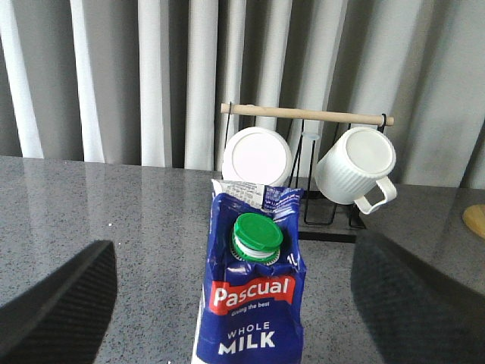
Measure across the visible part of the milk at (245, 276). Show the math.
Actual size ≈ 5.7 cm
Opposite edges: (205, 271), (303, 283)
Apparent size = √((303 - 205)² + (283 - 271)²) = 99 px
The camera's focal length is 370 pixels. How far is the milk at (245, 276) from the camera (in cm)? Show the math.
Distance from the camera = focal length · actual size / apparent size = 370 · 5.7 / 99 = 21.3 cm
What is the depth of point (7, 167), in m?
0.654
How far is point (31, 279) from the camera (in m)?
0.428
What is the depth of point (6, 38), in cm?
61.0
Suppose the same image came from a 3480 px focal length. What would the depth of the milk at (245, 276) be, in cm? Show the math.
Distance from the camera = focal length · actual size / apparent size = 3480 · 5.7 / 99 = 200.4 cm
